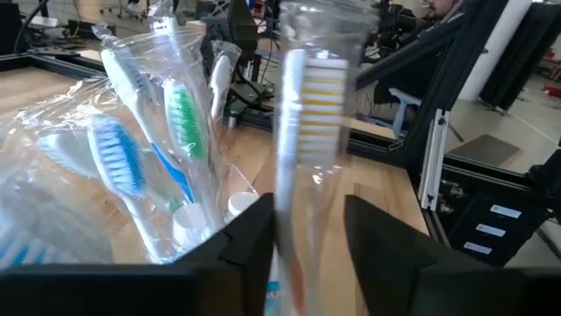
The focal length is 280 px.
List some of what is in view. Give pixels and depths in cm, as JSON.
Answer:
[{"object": "wrapped toothbrush", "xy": [307, 132], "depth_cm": 9.3}]

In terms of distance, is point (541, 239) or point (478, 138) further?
point (478, 138)

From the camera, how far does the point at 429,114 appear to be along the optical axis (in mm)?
433

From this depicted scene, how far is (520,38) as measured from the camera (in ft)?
12.52

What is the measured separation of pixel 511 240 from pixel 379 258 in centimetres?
56.7

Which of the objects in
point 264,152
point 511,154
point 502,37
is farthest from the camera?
point 502,37

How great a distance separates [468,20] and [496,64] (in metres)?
4.79

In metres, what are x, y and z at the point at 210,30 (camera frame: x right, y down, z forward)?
(-0.113, -0.205, 0.447)

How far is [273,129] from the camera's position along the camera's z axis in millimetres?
503

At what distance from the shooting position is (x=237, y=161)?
1.322 feet

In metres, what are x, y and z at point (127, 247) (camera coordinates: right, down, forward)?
(-0.135, 0.077, 0.246)

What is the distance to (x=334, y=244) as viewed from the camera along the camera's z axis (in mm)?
300

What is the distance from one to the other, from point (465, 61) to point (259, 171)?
0.32 meters

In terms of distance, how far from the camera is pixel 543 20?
363.8 centimetres

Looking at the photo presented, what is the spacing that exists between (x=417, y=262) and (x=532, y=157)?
397.0 centimetres

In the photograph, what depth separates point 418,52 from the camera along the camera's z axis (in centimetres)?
40.0

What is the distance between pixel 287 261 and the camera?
10.3 cm

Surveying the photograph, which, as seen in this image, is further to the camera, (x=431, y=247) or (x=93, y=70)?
(x=93, y=70)
